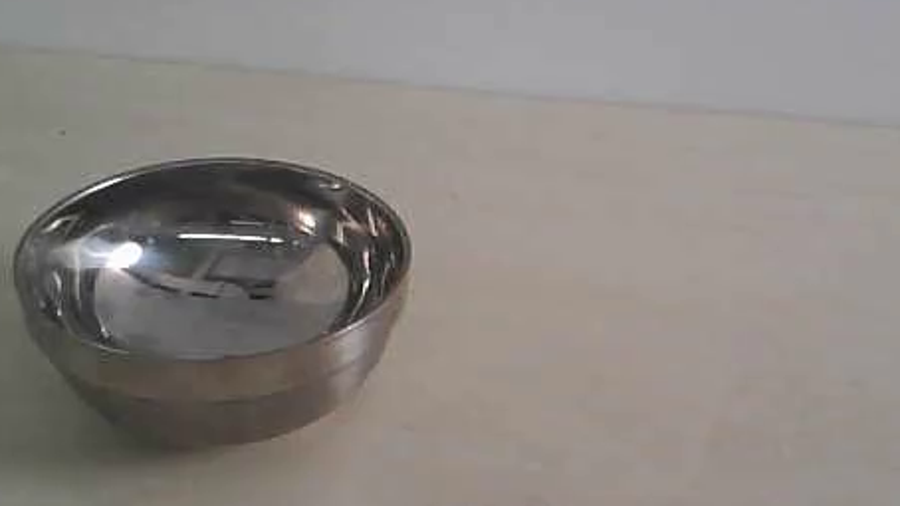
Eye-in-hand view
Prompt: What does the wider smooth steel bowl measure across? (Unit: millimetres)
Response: 126 millimetres

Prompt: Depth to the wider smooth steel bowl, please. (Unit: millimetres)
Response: 427 millimetres

